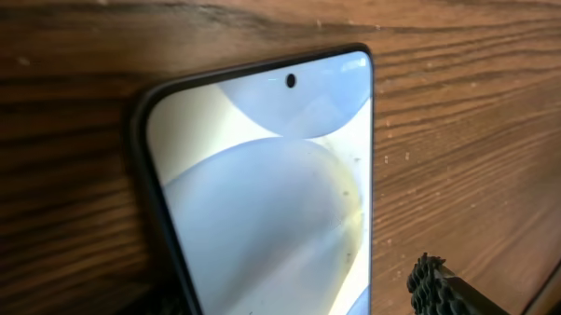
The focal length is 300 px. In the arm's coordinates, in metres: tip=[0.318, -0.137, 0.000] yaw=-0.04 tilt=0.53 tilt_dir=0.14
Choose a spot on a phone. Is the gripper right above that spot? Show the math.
Phone: pixel (249, 135)
Where the gripper would land: (282, 259)
Gap right in the picture ≈ -0.010 m
Gap up in the picture ≈ 0.044 m
Picture right, in the arm's axes = (cos(yaw), sin(yaw)) = (cos(-0.04), sin(-0.04)) = (0.999, -0.040)
Picture up, in the arm's axes = (-sin(yaw), cos(yaw)) = (0.040, 0.999)
Move = gap right × picture right + gap up × picture up = -0.010 × (0.999, -0.040) + 0.044 × (0.040, 0.999) = (-0.008, 0.044) m
Target = tip + move = (0.318, -0.137) + (-0.008, 0.044) = (0.310, -0.093) m
Length of the move = √((-0.008)² + 0.044²) = 0.045 m
Lined up (within 0.02 m)? 0.045 ≥ 0.02, so no
